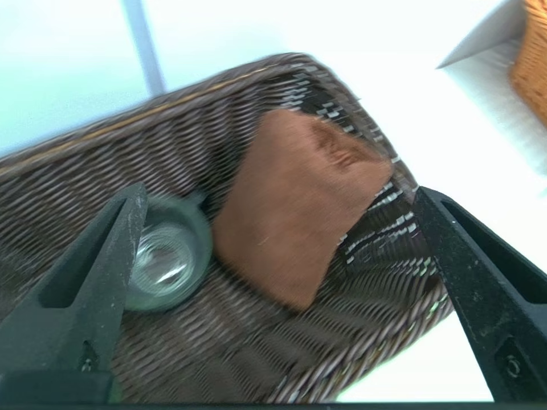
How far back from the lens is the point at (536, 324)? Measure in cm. 7.3
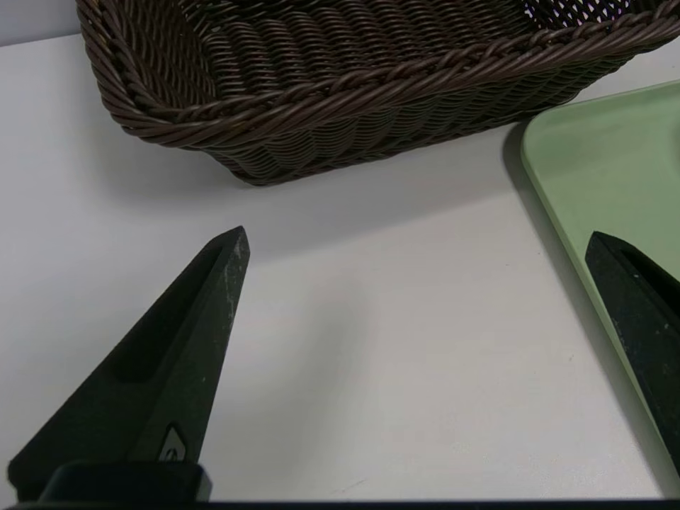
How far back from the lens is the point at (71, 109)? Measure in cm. 32.1
